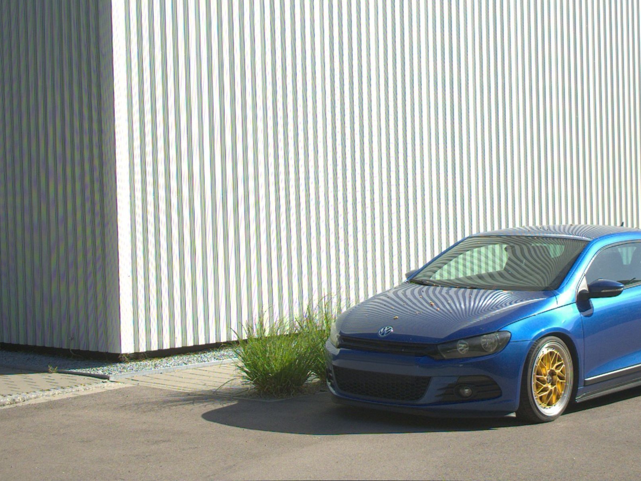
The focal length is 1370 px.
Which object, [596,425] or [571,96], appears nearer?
[596,425]

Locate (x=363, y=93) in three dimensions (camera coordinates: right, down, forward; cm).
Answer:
(48, -164, 1536)

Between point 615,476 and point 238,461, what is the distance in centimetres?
230

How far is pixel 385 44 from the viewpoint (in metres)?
15.6

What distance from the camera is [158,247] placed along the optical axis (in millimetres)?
13286

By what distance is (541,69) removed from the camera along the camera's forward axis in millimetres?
17708

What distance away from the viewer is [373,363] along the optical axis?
32.0 feet

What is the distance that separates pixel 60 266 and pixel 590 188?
7.89 meters

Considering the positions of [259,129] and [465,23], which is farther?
[465,23]

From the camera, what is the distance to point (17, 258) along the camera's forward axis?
14.3 metres

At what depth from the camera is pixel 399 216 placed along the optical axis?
15.8m

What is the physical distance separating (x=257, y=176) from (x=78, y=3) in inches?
98.5

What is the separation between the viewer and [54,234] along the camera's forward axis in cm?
1385

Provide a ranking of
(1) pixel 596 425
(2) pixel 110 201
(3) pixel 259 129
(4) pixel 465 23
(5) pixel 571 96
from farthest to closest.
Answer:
(5) pixel 571 96 > (4) pixel 465 23 > (3) pixel 259 129 > (2) pixel 110 201 > (1) pixel 596 425

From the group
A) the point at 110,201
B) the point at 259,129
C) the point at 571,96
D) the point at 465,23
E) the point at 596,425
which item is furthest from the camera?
the point at 571,96

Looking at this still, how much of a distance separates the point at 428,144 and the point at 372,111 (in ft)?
3.31

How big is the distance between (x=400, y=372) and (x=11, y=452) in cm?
271

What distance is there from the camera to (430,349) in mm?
9529

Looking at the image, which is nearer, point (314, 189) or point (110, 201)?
point (110, 201)

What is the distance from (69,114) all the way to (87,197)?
34.1 inches

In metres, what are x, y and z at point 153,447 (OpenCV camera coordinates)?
(-1.10, 1.36, 9.09)

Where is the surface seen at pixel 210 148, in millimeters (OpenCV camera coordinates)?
(-1099, -913, 13777)

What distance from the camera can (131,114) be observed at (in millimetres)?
13058
